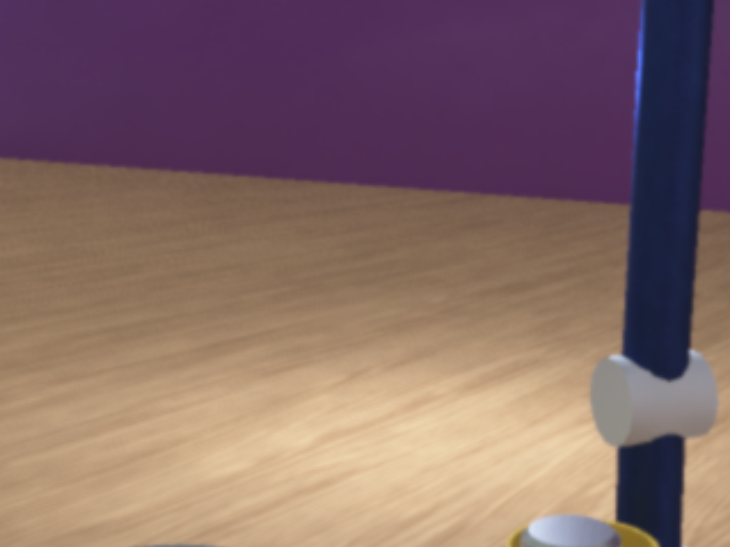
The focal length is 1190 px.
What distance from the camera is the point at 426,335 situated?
1.719 meters

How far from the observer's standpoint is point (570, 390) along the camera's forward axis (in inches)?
55.53

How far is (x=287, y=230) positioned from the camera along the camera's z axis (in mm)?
2888

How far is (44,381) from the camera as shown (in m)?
1.484

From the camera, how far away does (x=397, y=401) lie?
1371mm

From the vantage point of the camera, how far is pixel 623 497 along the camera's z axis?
81.1 centimetres

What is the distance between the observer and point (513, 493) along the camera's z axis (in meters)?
1.065

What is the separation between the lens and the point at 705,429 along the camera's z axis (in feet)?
2.622
